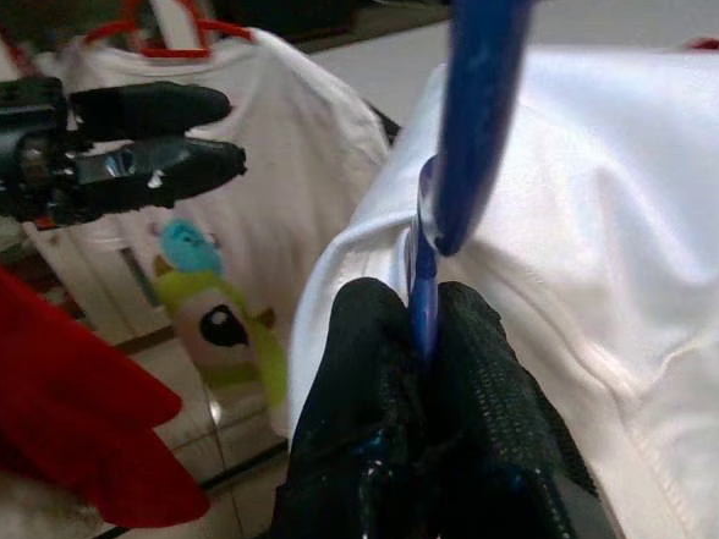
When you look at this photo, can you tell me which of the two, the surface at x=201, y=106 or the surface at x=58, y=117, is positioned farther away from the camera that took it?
surface at x=201, y=106
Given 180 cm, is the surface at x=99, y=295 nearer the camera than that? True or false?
True
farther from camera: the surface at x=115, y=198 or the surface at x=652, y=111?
surface at x=115, y=198
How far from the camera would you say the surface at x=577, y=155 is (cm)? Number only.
13.8
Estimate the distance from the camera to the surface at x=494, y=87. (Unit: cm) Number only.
6.3
